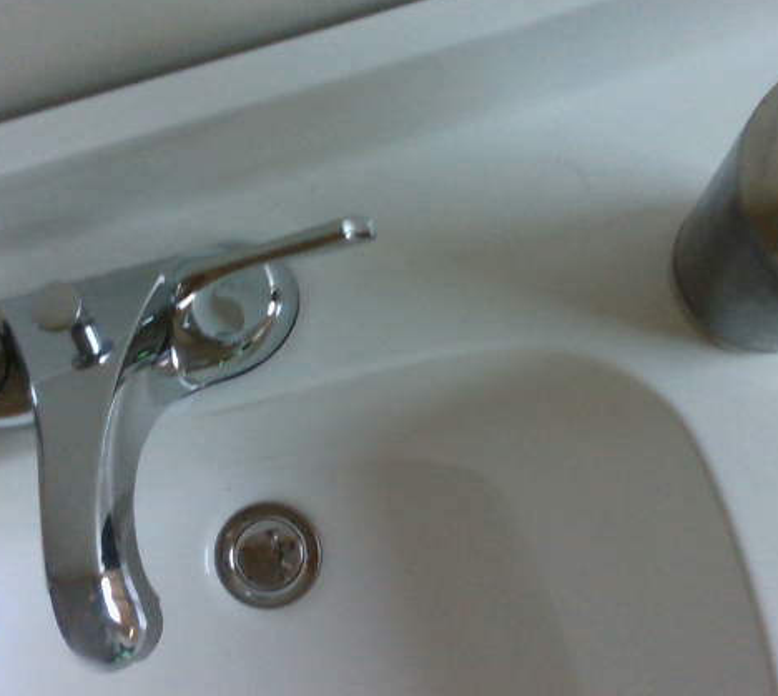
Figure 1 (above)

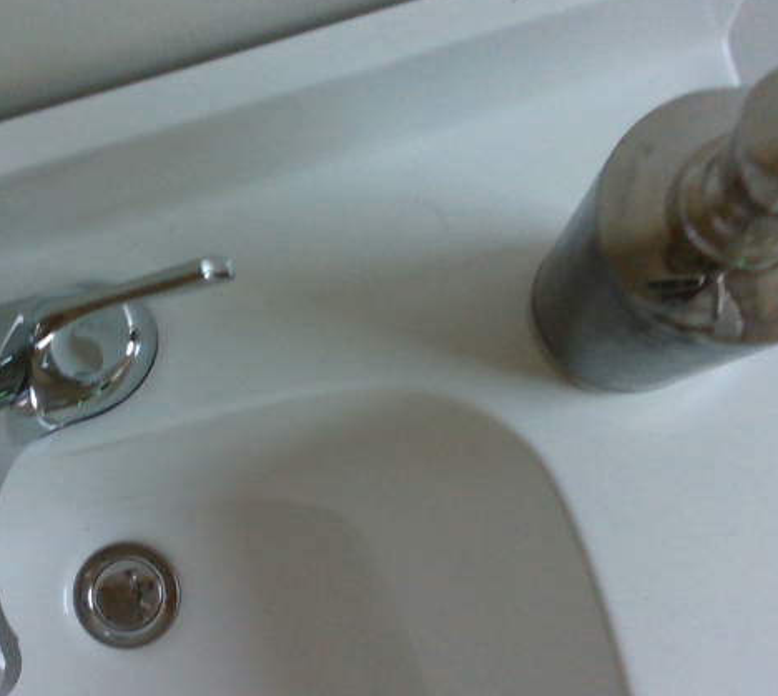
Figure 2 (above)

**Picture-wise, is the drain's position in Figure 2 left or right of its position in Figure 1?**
Left

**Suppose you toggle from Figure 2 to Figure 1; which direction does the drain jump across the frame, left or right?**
Right

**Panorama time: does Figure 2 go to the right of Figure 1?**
Yes

